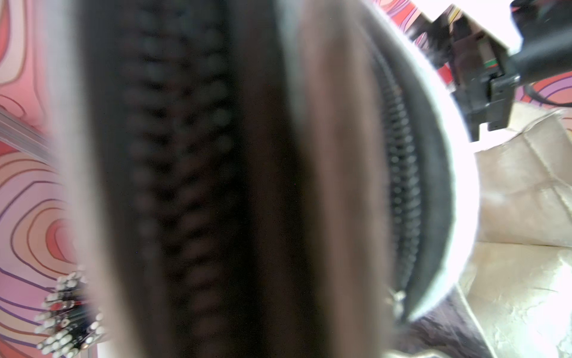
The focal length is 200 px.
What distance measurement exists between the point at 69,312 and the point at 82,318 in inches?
0.57

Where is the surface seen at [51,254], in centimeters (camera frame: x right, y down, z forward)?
(-47.3, 14.6, 40.0)

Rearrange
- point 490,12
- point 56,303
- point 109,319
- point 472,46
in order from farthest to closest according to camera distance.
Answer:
point 56,303
point 472,46
point 490,12
point 109,319

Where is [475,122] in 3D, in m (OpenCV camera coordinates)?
(0.157, -0.041, 0.166)

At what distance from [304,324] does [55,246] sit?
60.3cm

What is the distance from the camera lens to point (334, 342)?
2.54 inches

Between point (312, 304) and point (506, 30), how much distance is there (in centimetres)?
21.7

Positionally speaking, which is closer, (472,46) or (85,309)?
(472,46)

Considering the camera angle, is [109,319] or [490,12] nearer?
[109,319]

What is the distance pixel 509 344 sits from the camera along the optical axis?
240 mm

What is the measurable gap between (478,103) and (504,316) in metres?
0.273

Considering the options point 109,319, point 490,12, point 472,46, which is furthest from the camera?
point 472,46

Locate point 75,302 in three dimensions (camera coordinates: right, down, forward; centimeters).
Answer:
(-24.8, 13.8, 23.4)

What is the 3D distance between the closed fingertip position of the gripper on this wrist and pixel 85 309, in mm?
293

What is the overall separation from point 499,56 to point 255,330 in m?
0.226

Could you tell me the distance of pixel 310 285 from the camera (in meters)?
0.066

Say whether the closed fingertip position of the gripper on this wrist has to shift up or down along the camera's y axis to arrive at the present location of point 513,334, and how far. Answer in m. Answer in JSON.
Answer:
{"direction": "down", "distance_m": 0.129}

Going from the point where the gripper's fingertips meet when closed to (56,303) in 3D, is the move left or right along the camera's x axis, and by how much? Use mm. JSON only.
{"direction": "left", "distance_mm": 259}

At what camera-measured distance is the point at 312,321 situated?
6.5 cm

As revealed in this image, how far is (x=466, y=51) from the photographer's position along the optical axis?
16.4 cm

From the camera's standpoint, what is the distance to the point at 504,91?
14.5 centimetres

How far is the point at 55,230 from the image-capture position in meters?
0.422

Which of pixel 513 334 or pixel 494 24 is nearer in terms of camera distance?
pixel 494 24

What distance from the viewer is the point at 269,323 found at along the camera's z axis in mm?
62

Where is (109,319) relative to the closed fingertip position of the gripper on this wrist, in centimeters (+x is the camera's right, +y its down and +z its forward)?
(-4.5, -1.6, -4.5)

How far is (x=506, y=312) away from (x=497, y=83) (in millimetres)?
280

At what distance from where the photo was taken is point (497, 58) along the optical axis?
0.147 meters
